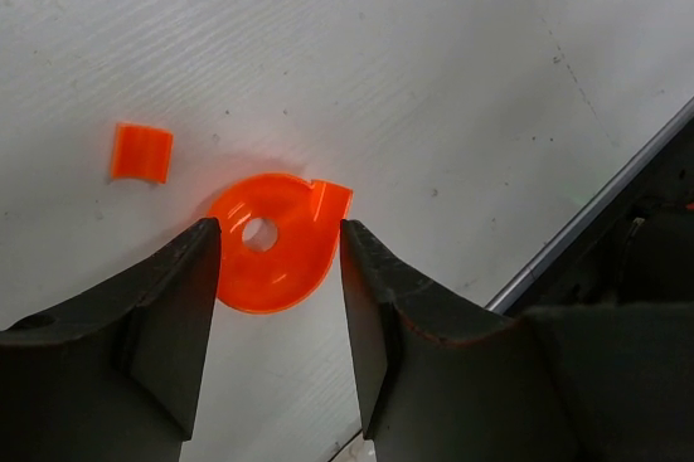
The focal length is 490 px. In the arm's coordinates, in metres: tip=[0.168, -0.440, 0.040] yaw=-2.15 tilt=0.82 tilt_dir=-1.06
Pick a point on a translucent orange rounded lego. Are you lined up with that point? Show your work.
Translucent orange rounded lego: at (268, 281)
Where the gripper would land, going straight down: (252, 214)
Gap right in the image ≈ 0.005 m
Gap up in the image ≈ -0.023 m
Image right, in the arm's axes = (cos(yaw), sin(yaw)) = (cos(-2.15), sin(-2.15)) = (-0.547, -0.837)
Image up, in the arm's axes = (-sin(yaw), cos(yaw)) = (0.837, -0.547)
Move = gap right × image right + gap up × image up = 0.005 × (-0.547, -0.837) + (-0.023) × (0.837, -0.547) = (-0.022, 0.008) m
Goal = tip + move = (0.168, -0.440) + (-0.022, 0.008) = (0.146, -0.432) m
Length of the move = √((-0.022)² + 0.008²) = 0.023 m
Lined up (within 0.02 m)? 0.023 ≥ 0.02, so no
